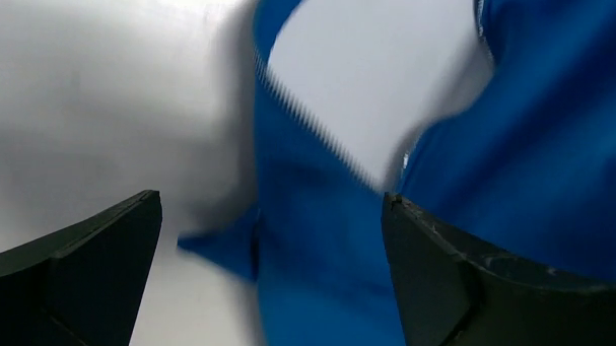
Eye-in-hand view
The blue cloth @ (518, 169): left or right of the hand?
Looks like right.
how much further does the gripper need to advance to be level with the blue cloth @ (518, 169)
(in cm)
Looks like 6.1 cm.
